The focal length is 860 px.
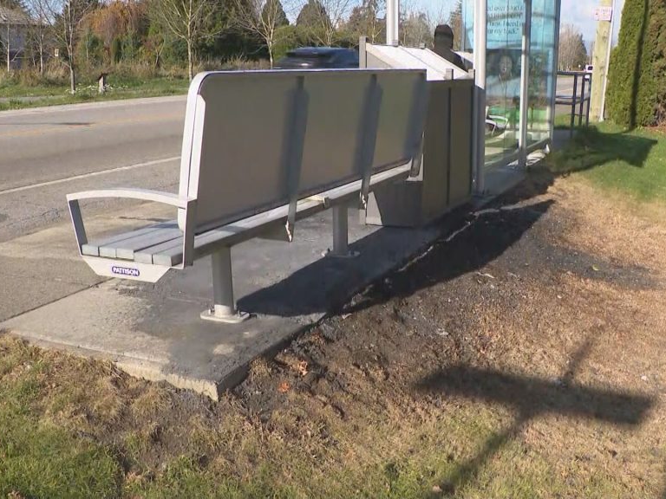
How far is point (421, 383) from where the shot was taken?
447cm

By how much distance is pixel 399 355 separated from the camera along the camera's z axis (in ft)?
15.7

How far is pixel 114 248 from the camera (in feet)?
13.6

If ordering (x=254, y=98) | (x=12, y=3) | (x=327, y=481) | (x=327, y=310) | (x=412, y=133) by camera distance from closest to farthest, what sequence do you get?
(x=327, y=481)
(x=254, y=98)
(x=327, y=310)
(x=412, y=133)
(x=12, y=3)

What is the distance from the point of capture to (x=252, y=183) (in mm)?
4492

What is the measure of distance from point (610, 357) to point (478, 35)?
15.6 ft

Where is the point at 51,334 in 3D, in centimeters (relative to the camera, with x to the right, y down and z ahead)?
(-154, 47, 468)

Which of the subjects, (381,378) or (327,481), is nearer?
(327,481)

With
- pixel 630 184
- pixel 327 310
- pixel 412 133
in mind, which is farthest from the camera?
pixel 630 184

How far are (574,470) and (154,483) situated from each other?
1780 millimetres

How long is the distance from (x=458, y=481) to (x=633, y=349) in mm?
2165

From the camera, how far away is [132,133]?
15616 millimetres

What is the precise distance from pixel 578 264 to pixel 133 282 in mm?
3553

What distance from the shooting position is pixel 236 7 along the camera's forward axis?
43176 millimetres

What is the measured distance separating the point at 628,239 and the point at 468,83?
2099mm

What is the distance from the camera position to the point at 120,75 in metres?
37.8

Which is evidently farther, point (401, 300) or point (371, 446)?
point (401, 300)

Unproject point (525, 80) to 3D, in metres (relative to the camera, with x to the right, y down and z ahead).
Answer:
(2.39, -2.10, 10.65)

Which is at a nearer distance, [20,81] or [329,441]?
[329,441]

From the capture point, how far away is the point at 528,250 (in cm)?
712

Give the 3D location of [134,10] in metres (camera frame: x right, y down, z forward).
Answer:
(-11.40, -13.74, 49.27)

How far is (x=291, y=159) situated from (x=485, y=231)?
10.6ft

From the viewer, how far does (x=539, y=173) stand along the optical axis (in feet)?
36.5
